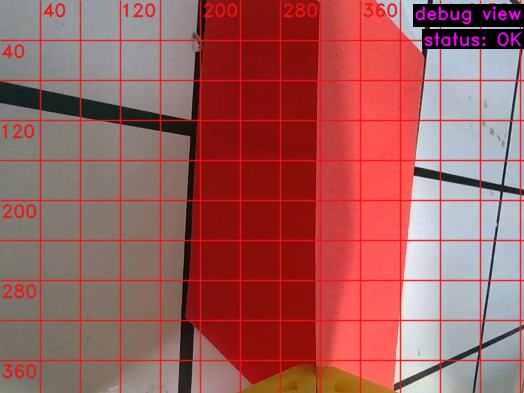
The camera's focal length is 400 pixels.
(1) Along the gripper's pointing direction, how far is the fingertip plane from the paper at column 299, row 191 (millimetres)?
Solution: 17
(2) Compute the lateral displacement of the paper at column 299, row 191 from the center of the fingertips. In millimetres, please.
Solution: 3 to the left
